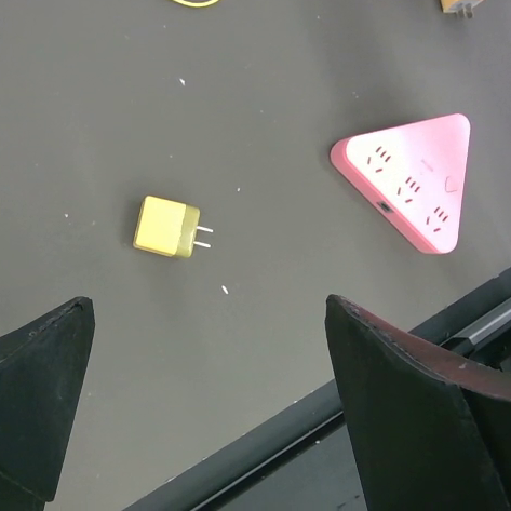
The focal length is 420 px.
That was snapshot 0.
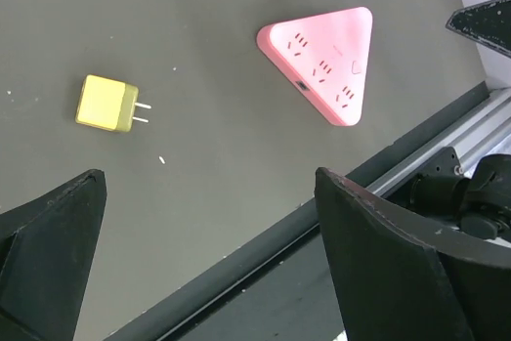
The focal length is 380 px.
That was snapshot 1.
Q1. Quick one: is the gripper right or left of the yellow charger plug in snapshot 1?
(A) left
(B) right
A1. B

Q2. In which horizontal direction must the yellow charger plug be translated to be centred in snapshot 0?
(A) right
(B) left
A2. A

